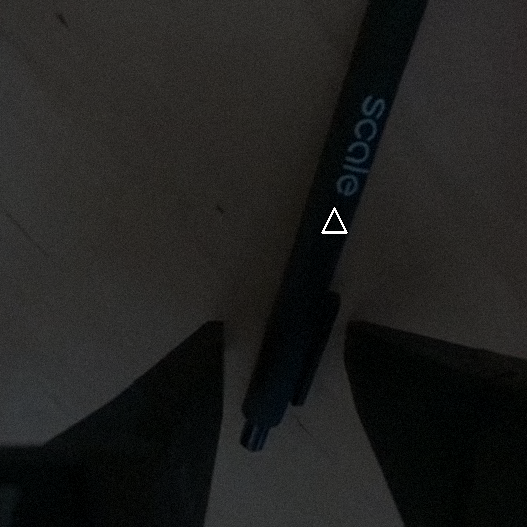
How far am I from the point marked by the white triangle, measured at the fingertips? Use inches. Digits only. 1.3
